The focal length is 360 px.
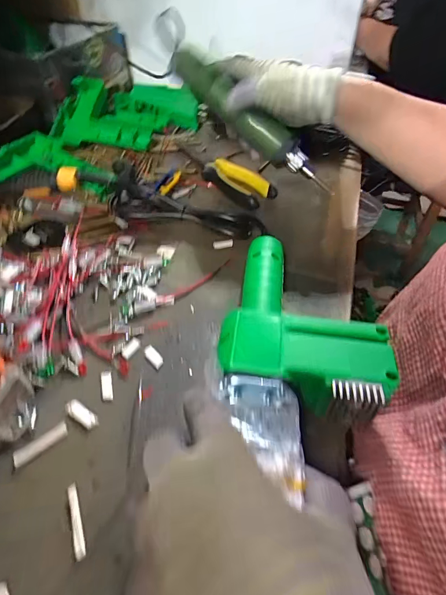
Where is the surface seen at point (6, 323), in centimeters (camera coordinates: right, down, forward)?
(-18.5, 1.9, 31.1)

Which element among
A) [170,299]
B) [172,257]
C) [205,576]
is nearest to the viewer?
[205,576]

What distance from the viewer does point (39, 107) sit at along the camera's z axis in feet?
1.626

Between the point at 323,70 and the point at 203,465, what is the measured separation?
36.5cm

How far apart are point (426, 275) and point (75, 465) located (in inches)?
10.51

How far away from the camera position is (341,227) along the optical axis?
0.404 metres

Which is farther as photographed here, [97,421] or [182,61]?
[182,61]

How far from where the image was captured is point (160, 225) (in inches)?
15.78

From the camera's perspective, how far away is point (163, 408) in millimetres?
270

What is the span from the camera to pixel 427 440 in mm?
215

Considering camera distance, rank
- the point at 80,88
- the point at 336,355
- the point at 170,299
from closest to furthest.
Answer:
1. the point at 336,355
2. the point at 170,299
3. the point at 80,88

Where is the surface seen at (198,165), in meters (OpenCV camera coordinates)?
(-0.035, -0.190, 0.487)

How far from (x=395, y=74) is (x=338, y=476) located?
902mm

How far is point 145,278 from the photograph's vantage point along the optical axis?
1.152 feet

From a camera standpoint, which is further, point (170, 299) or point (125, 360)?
point (170, 299)

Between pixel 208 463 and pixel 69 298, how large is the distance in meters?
0.222

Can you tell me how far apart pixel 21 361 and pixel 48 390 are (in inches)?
1.30

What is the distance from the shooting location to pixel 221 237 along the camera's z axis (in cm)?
38.5

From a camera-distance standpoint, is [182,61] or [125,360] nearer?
[125,360]

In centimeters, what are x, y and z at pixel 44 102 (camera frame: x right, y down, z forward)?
(-26.3, -29.0, 49.5)

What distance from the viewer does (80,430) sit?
0.258m

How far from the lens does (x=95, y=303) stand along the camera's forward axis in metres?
0.331

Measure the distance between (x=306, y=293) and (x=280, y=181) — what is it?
20.7 cm
